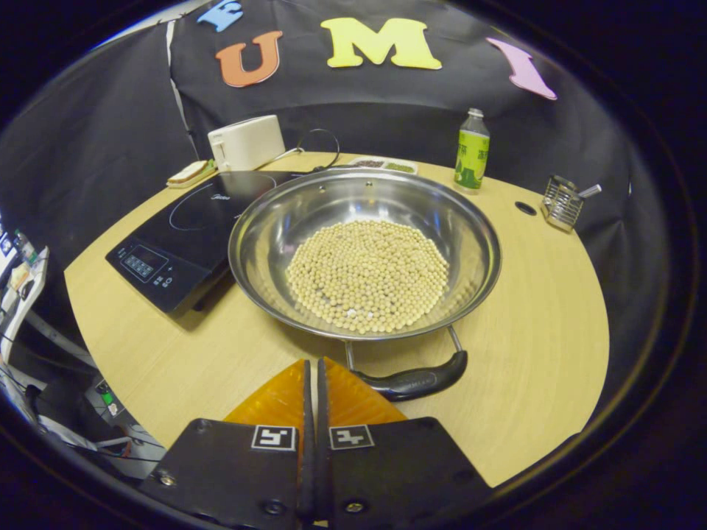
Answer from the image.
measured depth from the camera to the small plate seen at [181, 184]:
49.8 centimeters
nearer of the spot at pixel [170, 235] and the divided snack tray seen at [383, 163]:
the spot at pixel [170, 235]
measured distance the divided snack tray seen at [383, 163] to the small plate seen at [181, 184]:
55.7 centimeters
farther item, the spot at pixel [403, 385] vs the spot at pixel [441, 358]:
the spot at pixel [441, 358]
